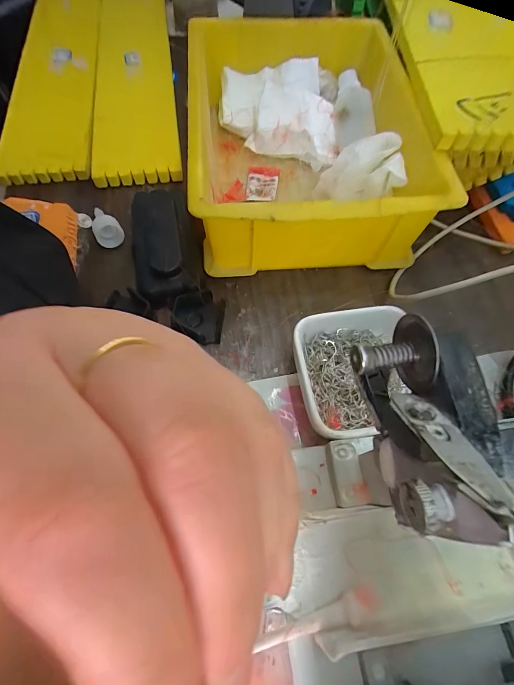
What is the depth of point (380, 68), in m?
0.253
